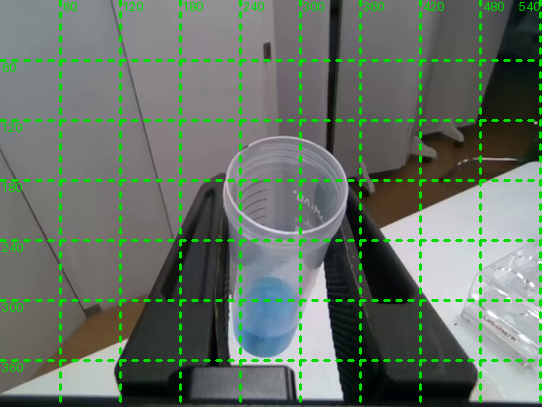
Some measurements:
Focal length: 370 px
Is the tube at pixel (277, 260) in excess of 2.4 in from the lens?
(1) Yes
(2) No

1

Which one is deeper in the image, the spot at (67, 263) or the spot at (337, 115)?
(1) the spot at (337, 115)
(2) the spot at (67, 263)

1

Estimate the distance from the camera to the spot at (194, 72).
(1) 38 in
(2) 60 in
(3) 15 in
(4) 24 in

1

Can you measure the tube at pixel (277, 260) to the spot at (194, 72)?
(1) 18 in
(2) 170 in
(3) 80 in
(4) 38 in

4

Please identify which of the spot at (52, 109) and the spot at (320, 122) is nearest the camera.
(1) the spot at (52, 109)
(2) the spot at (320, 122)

1

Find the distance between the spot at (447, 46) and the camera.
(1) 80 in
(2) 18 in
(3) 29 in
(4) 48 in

1

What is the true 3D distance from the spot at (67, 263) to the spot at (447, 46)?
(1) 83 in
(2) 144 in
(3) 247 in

1

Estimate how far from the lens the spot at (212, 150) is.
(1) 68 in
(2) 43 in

2

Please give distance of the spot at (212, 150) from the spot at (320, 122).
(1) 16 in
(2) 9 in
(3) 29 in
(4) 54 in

1

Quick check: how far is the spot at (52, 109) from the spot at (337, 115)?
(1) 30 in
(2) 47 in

2

